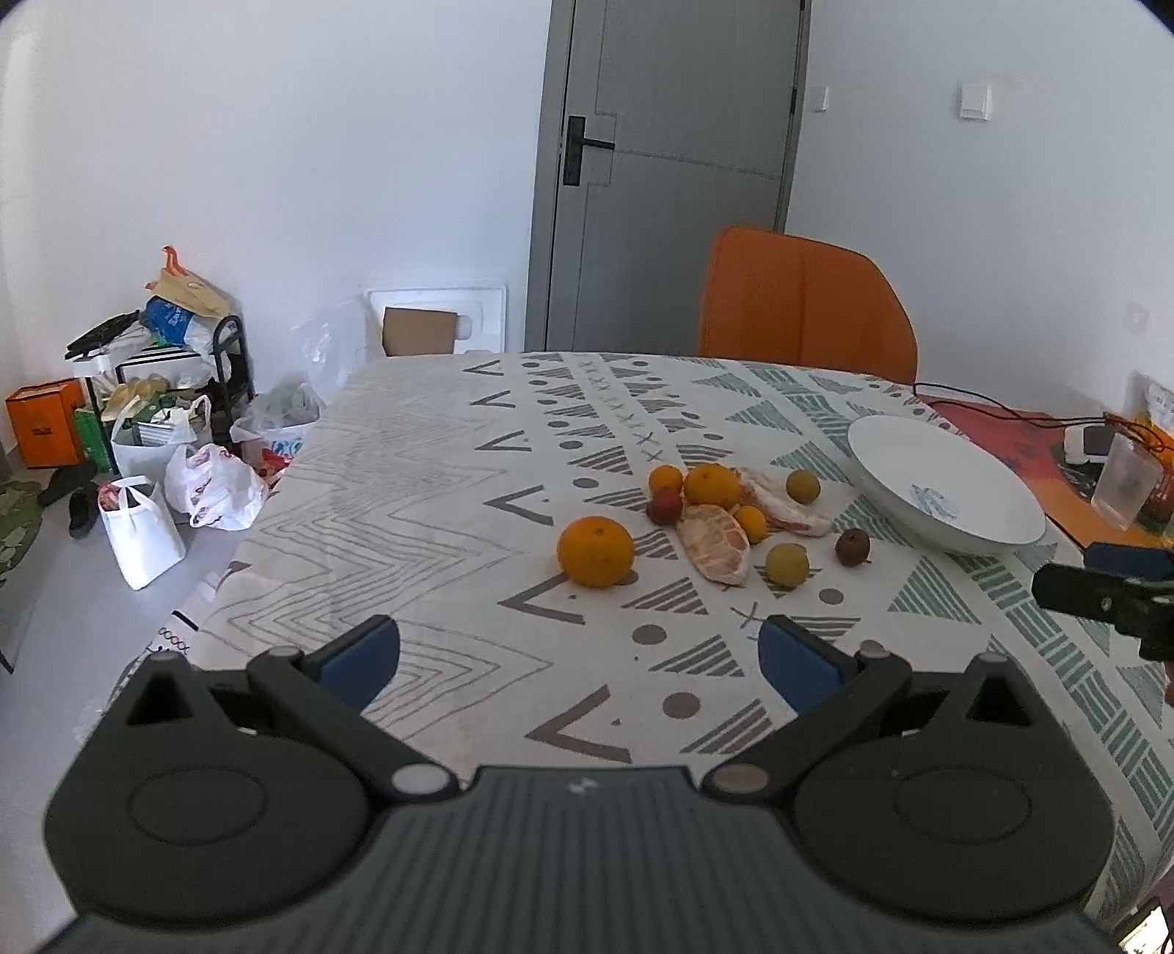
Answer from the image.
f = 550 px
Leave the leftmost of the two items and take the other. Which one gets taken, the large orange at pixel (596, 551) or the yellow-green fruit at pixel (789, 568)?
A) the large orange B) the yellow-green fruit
B)
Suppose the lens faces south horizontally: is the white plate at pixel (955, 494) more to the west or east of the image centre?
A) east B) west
B)
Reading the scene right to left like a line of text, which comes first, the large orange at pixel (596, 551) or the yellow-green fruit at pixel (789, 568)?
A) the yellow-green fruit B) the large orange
A)
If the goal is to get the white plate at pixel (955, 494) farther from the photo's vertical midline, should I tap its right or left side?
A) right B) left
B)
